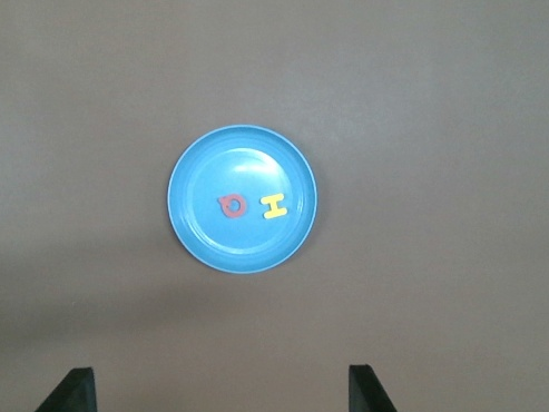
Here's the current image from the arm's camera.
Prompt: Camera distance of the point at (236, 39)?
Response: 0.577 m

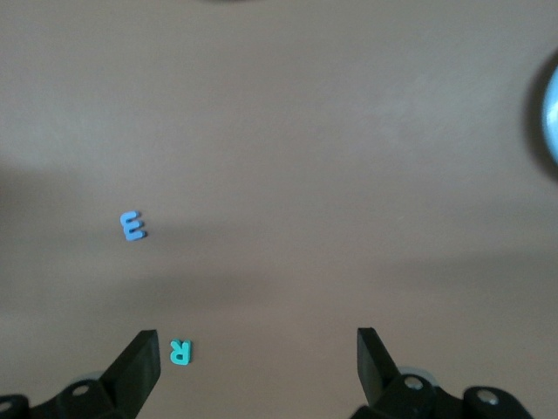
Prompt: Camera distance of the point at (412, 230)?
Response: 0.436 m

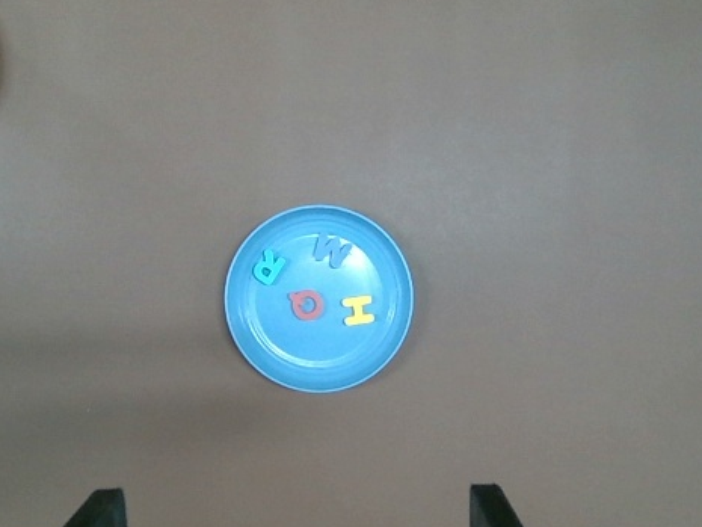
Prompt: Camera distance of the point at (267, 284)?
Response: 0.625 m

